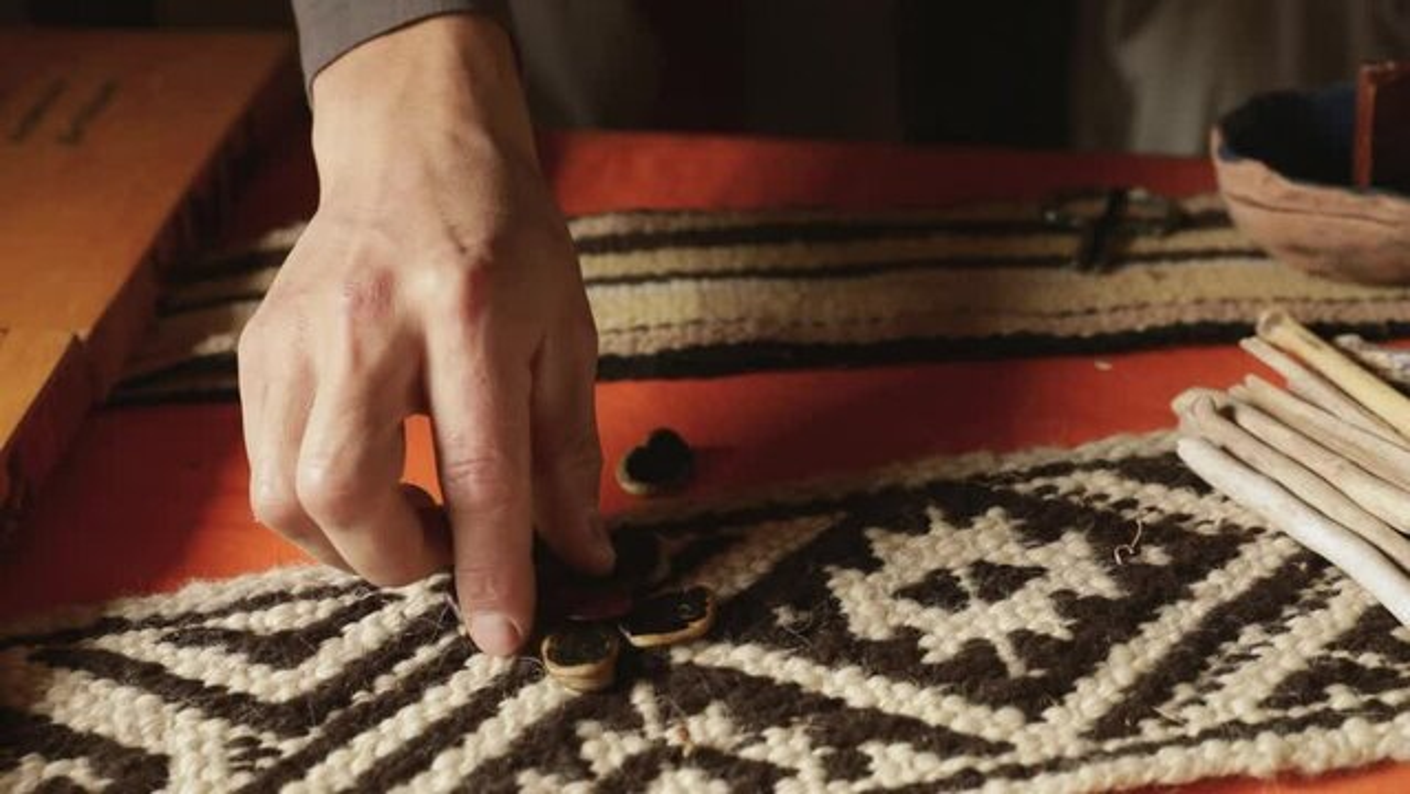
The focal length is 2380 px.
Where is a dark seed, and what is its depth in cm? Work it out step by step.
Position in the image: (669, 618)
Edge pixels: (623, 634), (713, 603)
Size in pixels = √((713 − 623)² + (634 − 603)²) = 95 px
Actual size ≈ 2.4 cm
Distance from the camera = focal length × actual size / size in pixels = 2380 × 2.4 / 95 = 60.1 cm
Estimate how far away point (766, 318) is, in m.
0.731
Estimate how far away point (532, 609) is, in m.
0.588
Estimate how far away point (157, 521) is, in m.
0.653
